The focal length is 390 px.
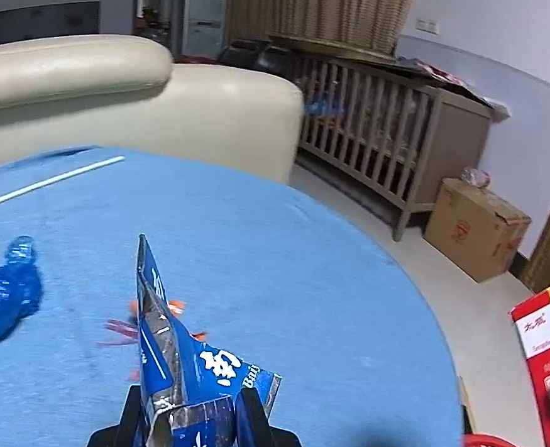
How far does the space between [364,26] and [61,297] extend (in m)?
3.088

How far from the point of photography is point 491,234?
1777 millimetres

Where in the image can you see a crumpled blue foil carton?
[190, 422]

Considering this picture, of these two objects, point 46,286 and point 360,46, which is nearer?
point 46,286

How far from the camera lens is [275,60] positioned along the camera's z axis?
3.372 m

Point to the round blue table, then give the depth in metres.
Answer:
(316, 258), 0.510 metres

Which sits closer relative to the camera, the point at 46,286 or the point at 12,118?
the point at 46,286

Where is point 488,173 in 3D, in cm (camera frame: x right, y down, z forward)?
(135.2, -36.6, 215.5)

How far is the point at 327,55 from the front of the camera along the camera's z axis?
2.225 m

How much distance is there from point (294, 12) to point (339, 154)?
1824mm

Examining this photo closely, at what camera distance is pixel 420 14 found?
2353mm

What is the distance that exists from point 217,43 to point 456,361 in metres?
4.329

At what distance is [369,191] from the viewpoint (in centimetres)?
236.2

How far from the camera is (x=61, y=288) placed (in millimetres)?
362

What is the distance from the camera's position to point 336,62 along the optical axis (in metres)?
2.201

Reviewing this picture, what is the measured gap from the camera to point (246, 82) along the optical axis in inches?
34.88

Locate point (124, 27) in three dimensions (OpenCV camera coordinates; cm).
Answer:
(-163.8, -248.2, 403.6)

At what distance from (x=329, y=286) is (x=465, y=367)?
1.149m

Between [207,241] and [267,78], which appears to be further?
[267,78]
